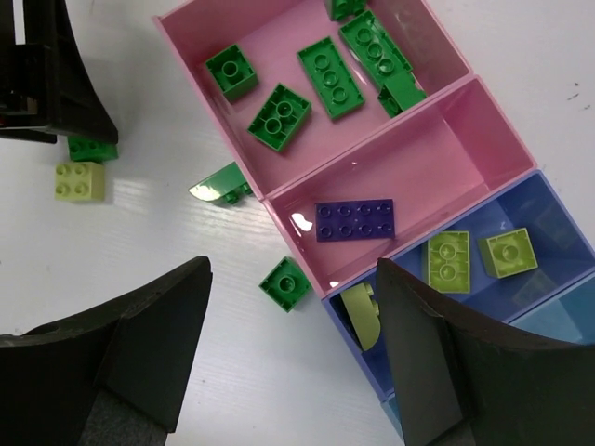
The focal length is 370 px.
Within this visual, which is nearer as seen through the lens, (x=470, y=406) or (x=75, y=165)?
(x=470, y=406)

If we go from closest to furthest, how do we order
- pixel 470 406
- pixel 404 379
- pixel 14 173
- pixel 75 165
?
pixel 470 406, pixel 404 379, pixel 75 165, pixel 14 173

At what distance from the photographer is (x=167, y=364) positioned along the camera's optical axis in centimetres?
10.7

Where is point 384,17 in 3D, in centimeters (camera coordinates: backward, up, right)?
(-30.2, 17.0, 6.6)

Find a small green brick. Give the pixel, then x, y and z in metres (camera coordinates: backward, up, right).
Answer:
(284, 283), at (-0.288, -0.050, -0.016)

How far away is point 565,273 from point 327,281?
163mm

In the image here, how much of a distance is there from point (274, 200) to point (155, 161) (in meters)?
0.139

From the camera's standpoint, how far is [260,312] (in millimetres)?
305

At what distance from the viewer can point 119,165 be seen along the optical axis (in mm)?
317

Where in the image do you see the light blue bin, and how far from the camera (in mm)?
(567, 316), 291 mm

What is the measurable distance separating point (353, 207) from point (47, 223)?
0.266 metres

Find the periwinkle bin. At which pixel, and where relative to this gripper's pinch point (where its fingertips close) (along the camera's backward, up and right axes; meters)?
(548, 209), offset (-0.095, 0.026, 0.170)

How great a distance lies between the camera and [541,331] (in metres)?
0.291

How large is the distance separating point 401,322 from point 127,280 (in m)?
0.272

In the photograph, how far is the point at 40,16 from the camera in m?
0.223

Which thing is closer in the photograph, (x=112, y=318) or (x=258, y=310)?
(x=112, y=318)

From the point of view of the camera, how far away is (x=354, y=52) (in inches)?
11.96

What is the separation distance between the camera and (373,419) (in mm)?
296

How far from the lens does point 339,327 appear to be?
228 mm

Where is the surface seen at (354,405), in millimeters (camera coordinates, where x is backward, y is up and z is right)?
(-297, -152, 40)
